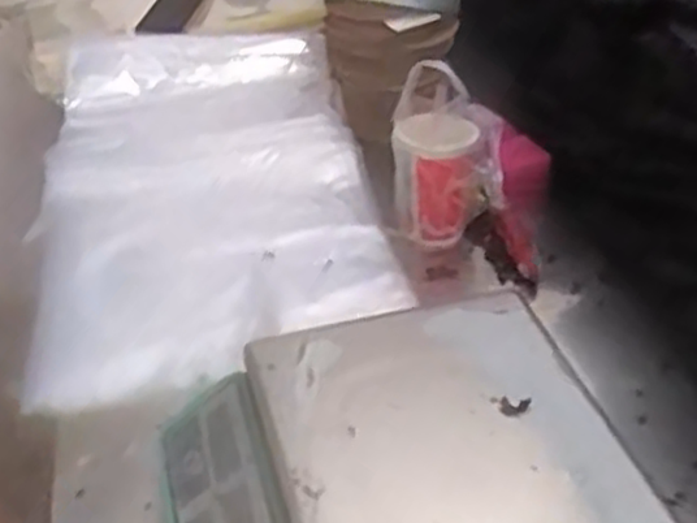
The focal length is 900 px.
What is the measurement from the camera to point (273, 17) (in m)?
1.39

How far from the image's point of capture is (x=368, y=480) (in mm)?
588

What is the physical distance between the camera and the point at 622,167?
0.92 m

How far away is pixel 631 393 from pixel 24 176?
1136 mm

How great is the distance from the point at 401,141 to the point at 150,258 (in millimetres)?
297

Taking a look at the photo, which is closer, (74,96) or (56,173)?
(56,173)

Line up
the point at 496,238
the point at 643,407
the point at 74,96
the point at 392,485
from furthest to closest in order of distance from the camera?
1. the point at 74,96
2. the point at 496,238
3. the point at 643,407
4. the point at 392,485

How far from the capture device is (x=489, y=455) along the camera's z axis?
60.6cm

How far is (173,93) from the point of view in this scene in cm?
127.1

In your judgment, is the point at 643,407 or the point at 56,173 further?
the point at 56,173

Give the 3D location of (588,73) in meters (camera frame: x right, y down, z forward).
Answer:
(0.237, -0.186, 0.902)

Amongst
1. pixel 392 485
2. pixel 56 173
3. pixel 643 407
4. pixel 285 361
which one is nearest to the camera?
pixel 392 485

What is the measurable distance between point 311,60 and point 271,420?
766 mm

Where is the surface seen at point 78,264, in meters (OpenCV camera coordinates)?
(-0.294, 0.004, 0.968)

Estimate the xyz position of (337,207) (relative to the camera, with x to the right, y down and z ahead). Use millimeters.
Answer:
(-13, -61, 1016)

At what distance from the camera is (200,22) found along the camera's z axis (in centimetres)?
139.9

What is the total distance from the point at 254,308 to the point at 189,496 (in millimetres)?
250

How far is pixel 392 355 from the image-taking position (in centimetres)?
67.7

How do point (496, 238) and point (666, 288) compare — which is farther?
point (496, 238)

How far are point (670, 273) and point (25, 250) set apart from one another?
1150mm

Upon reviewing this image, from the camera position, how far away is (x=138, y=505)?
0.69 meters

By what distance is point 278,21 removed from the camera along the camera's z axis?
137.0cm

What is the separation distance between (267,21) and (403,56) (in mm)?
388
